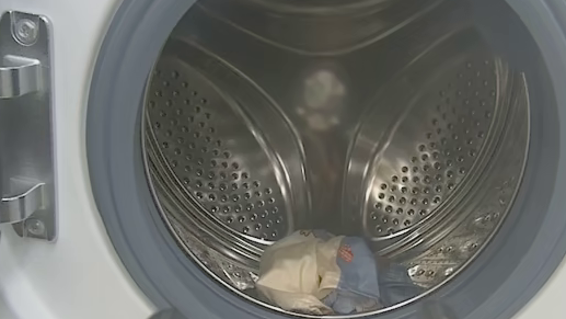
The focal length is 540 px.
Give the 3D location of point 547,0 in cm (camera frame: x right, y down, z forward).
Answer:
(15.7, -9.3, 32.5)

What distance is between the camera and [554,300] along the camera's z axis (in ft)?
1.250

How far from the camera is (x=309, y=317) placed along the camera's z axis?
18.04 inches

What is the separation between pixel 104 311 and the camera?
0.387 meters

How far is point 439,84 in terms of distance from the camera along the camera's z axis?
2.204ft

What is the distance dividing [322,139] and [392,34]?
14.9cm

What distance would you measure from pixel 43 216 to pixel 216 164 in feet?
1.117

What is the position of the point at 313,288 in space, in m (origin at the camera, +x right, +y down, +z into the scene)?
(0.031, 0.126, 0.508)

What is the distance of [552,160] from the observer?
0.358m

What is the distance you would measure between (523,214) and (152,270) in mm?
273

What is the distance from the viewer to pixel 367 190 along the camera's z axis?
70.7cm

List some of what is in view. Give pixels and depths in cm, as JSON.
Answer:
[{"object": "clothes", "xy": [326, 274], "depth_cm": 52.1}]

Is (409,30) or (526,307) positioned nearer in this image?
(526,307)

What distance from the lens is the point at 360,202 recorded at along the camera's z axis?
707 mm

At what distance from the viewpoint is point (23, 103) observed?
13.34 inches

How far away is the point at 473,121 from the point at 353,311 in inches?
12.53

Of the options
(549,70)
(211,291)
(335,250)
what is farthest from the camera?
(335,250)
